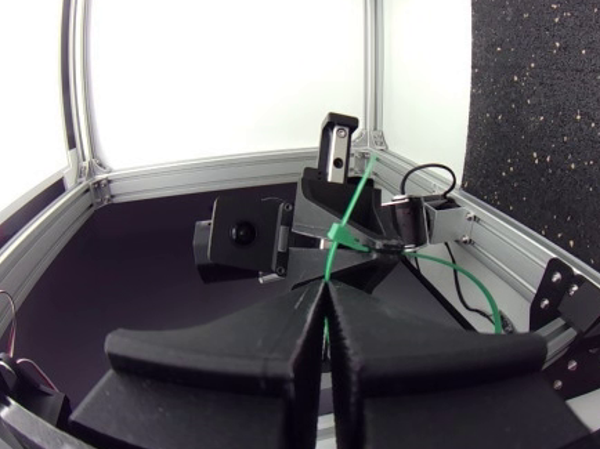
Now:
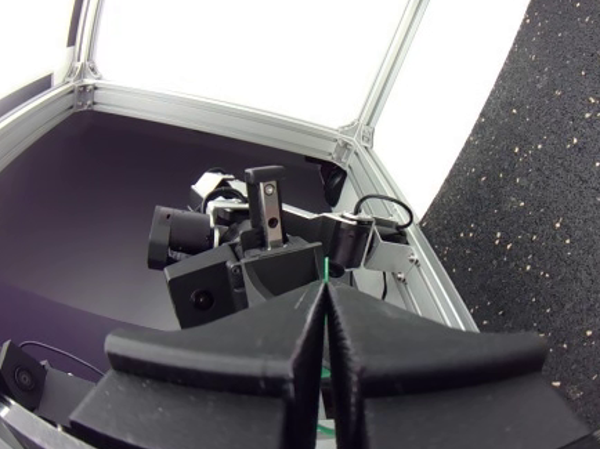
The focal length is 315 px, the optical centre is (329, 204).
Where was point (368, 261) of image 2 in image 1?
[431, 235]
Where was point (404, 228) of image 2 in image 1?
[450, 193]
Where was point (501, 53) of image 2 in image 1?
[465, 10]
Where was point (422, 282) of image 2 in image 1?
[490, 234]
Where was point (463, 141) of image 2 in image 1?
[468, 96]
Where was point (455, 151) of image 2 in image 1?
[465, 109]
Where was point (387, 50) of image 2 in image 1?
[365, 56]
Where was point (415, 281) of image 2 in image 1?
[482, 236]
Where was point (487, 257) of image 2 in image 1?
[534, 179]
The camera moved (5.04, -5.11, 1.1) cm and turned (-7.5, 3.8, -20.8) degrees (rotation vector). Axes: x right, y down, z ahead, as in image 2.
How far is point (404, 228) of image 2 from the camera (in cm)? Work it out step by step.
Match in image 1: (450, 193)
Lens distortion: too large to triangulate
Depth ≈ 48.8 cm
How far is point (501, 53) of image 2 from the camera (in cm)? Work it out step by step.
Match in image 1: (465, 10)
Lens distortion: too large to triangulate
Depth ≈ 37.9 cm
